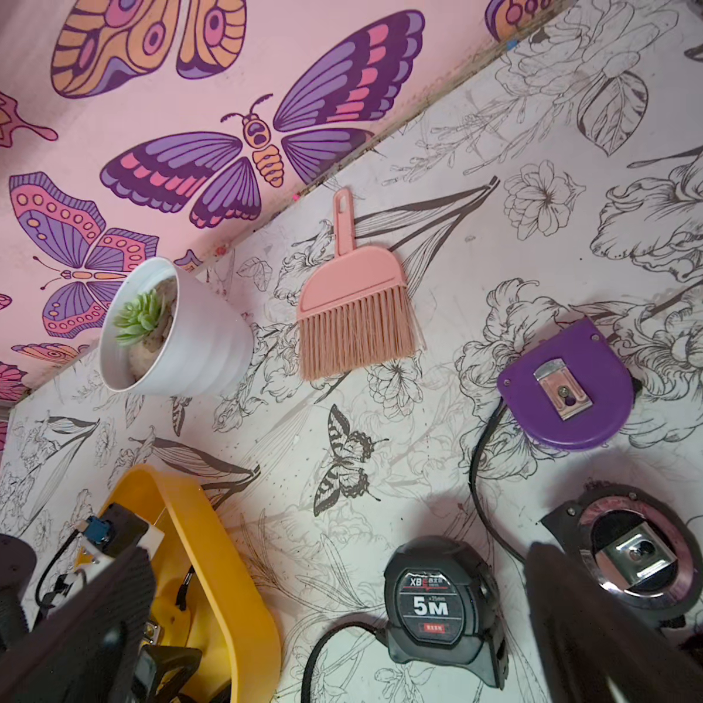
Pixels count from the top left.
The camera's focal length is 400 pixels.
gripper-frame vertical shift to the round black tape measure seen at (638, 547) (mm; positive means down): 87
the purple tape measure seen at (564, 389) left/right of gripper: right
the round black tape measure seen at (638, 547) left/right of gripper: right
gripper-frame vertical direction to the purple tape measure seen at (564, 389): down
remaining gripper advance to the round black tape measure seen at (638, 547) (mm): 75
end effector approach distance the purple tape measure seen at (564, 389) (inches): 5.6
